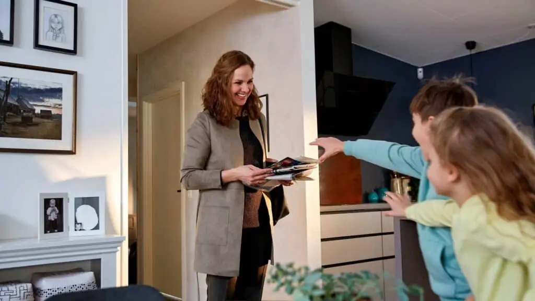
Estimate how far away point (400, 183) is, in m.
4.539
